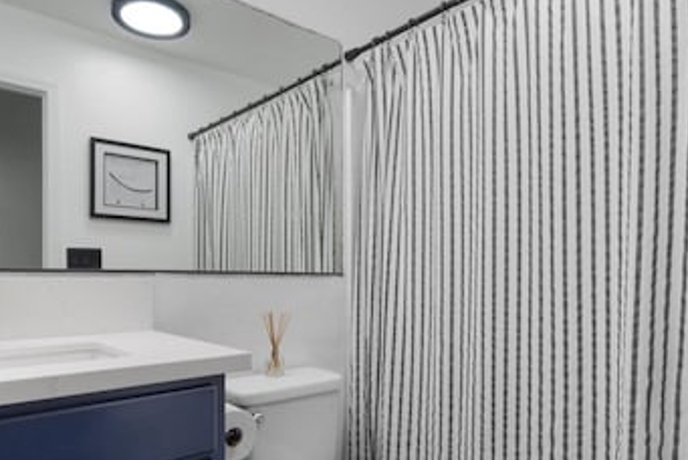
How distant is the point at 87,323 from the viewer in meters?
1.32

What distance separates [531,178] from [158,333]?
1.09m

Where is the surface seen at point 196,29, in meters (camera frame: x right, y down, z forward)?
(-0.46, -0.62, 1.71)

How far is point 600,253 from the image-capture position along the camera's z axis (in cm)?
127

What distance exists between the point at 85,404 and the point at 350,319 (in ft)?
4.03

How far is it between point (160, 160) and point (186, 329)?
1.70 feet

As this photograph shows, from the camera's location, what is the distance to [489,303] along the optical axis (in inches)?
59.0

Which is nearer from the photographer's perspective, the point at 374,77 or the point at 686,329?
the point at 686,329

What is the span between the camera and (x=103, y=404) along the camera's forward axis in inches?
34.0

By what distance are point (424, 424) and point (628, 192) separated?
0.93 metres

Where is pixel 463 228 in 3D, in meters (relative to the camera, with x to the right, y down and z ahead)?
(0.37, 0.00, 1.61)

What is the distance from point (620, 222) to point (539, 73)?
0.47 meters

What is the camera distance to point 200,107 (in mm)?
1687

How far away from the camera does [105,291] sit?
1364 mm

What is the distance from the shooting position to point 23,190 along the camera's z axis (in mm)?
1351

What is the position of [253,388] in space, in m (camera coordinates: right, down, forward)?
(-0.27, 0.47, 1.50)

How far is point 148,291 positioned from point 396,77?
1.12m

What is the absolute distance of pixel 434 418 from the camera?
1623 millimetres

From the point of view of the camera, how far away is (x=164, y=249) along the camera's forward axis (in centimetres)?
156

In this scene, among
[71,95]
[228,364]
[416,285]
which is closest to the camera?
[228,364]

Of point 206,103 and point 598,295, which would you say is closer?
point 598,295

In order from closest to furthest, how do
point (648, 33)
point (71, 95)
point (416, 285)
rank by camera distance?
point (648, 33)
point (71, 95)
point (416, 285)

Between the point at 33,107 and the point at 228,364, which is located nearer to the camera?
the point at 228,364
